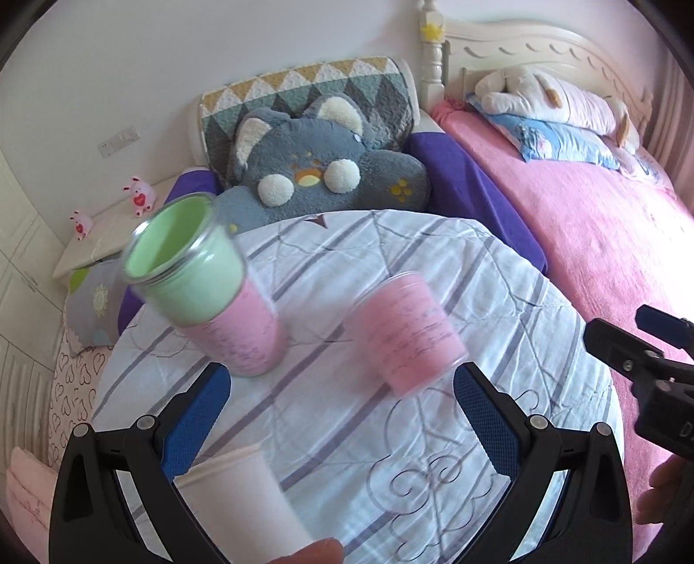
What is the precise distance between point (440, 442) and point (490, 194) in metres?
0.538

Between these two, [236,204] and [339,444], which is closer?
[339,444]

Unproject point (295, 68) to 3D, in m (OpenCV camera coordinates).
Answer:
(-0.166, -0.708, 0.678)

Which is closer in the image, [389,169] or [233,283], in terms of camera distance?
[233,283]

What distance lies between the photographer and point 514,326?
0.660ft

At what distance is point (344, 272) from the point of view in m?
0.253

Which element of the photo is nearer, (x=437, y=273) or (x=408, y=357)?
(x=408, y=357)

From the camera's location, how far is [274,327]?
0.632ft

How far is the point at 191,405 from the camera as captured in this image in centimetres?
7.4

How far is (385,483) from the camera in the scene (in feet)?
0.481

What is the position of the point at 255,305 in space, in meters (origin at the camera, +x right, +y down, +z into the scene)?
(-0.058, 0.015, 0.164)

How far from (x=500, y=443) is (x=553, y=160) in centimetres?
94.3

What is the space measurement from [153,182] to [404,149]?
109.4cm

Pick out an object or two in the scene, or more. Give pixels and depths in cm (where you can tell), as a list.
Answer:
- green cup (184,257): 10.8 cm
- grey plush cushion (320,173): 67.4 cm
- white cup (240,498)
- white nightstand (104,235)
- striped white quilt (346,437): 17.0 cm
- quilted pillow (302,95): 67.0 cm

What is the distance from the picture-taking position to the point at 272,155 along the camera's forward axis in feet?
2.138

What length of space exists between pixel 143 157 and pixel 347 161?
943 millimetres

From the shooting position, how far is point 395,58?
68.8cm

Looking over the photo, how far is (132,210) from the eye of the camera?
88.7 centimetres
